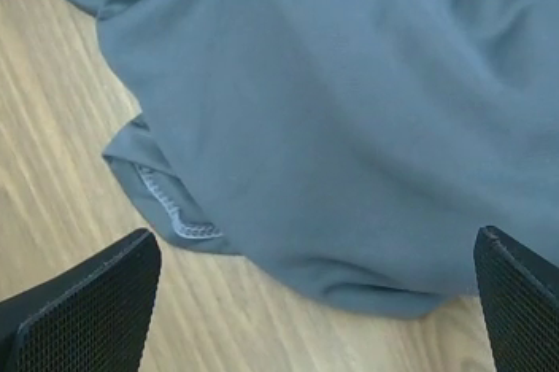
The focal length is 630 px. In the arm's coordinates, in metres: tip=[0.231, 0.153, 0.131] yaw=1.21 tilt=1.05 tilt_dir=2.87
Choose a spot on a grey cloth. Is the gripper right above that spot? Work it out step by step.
Grey cloth: pixel (388, 42)
Going straight down, the gripper lands at: (359, 252)
Offset right in the image ~ 0.015 m
Offset up in the image ~ 0.071 m
Image right, in the arm's axes = (cos(yaw), sin(yaw)) = (cos(1.21), sin(1.21)) = (0.353, 0.936)
Image up, in the arm's axes = (-sin(yaw), cos(yaw)) = (-0.936, 0.353)
Move = offset right * image right + offset up * image up = 0.015 * (0.353, 0.936) + 0.071 * (-0.936, 0.353) = (-0.061, 0.039) m
New position = tip + move = (0.231, 0.153) + (-0.061, 0.039) = (0.170, 0.192) m
Length of the move = sqrt((-0.061)**2 + 0.039**2) = 0.072 m
Lined up (within 0.02 m)? 0.072 >= 0.02, so no
